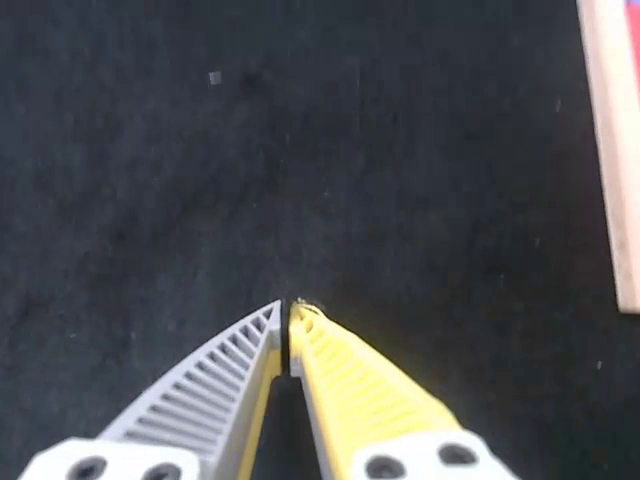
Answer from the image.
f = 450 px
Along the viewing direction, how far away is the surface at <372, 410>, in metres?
I'd say 0.087 metres.
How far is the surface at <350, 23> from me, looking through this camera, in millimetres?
Estimated at 163 millimetres.
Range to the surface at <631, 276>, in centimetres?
Somewhere near 14.4 centimetres.
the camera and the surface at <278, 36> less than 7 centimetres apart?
No.
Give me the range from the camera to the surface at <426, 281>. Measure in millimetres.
Roughly 142 millimetres from the viewpoint.
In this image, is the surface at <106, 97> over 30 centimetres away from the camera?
No.
